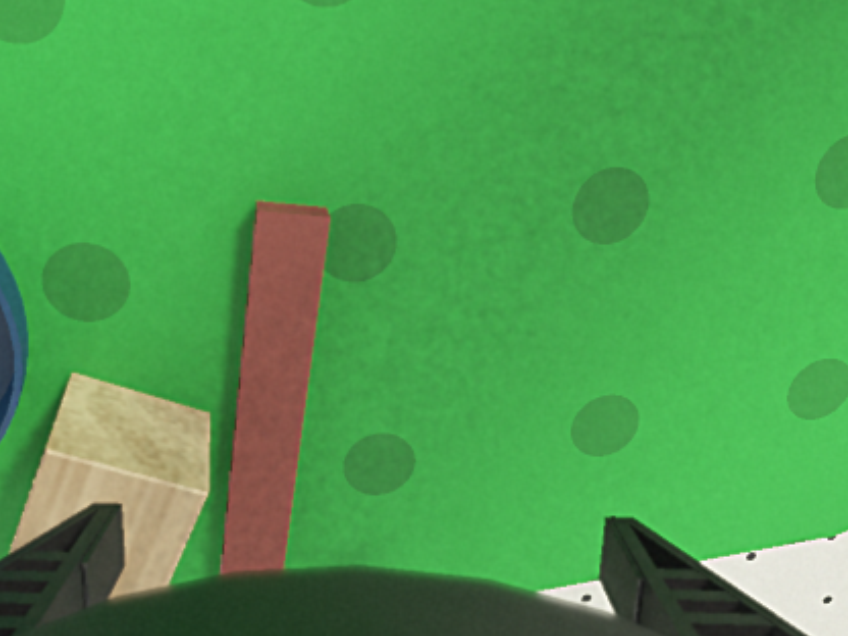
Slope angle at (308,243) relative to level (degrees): 0 deg
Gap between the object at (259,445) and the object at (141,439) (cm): 0.5cm
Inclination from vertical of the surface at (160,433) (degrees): 0 deg
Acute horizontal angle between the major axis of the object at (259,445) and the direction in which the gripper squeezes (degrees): 83 deg
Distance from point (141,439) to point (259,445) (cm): 2.4cm
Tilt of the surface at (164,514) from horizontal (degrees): 0 deg
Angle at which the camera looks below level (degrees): 62 deg
